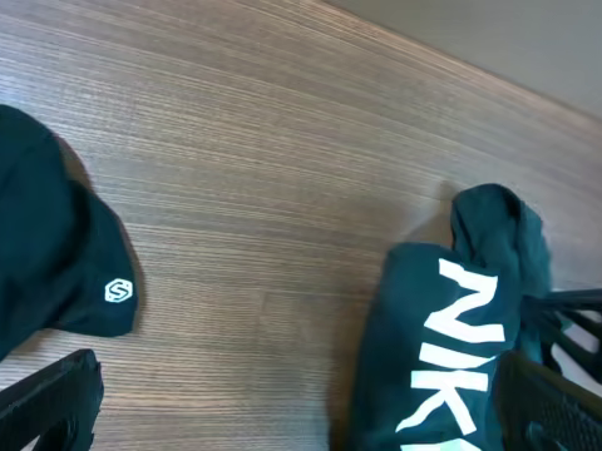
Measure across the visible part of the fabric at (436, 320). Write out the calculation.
Physical size ≈ 13.3 cm
Edges: (374, 302), (513, 343)
Size in the image = √((513 − 374)² + (343 − 302)²) = 145 px
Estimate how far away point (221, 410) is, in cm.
32.2
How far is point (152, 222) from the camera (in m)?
0.317
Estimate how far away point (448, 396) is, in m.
0.342
